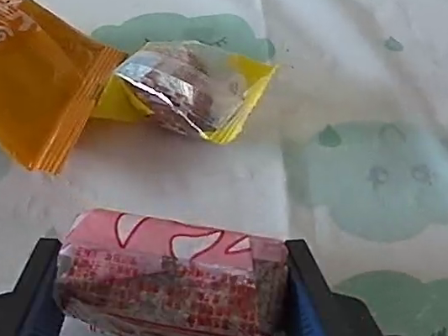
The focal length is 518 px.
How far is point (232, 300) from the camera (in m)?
0.098
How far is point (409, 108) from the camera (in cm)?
16.4
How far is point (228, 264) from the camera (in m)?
0.101
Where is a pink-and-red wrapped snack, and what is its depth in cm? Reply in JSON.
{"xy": [180, 289], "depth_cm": 10.0}
